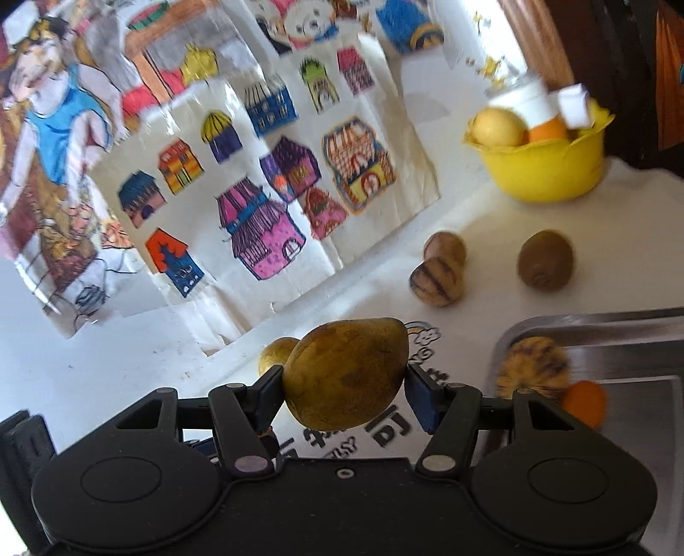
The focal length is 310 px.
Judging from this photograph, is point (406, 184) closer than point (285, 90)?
No

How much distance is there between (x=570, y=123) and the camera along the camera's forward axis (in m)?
0.287

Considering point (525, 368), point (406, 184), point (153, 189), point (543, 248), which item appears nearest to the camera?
point (525, 368)

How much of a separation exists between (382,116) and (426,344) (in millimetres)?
271

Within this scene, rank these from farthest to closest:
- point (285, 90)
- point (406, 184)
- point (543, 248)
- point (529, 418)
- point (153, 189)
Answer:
1. point (406, 184)
2. point (285, 90)
3. point (153, 189)
4. point (543, 248)
5. point (529, 418)

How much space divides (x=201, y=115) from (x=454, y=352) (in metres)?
0.329

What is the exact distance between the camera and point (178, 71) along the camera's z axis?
236mm

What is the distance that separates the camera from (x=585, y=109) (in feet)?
0.848

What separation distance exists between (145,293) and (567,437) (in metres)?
0.374

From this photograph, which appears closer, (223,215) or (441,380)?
(441,380)

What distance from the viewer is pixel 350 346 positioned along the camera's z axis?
118mm

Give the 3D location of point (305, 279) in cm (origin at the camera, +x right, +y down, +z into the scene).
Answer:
(-4.6, -1.9, 36.9)

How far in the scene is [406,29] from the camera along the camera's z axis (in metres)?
0.312

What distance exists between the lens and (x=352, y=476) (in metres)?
0.053

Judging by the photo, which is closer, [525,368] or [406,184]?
[525,368]

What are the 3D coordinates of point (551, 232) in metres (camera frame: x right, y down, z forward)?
(0.183, -0.056, 0.238)

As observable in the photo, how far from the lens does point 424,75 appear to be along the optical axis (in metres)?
0.349

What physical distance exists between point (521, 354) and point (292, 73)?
0.339 meters

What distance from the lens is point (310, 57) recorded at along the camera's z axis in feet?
0.924

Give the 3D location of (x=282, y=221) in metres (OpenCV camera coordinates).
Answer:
(-0.068, -0.081, 0.341)

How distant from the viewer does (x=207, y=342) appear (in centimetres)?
33.4

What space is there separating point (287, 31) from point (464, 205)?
0.330m

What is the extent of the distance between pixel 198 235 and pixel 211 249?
2.2 centimetres
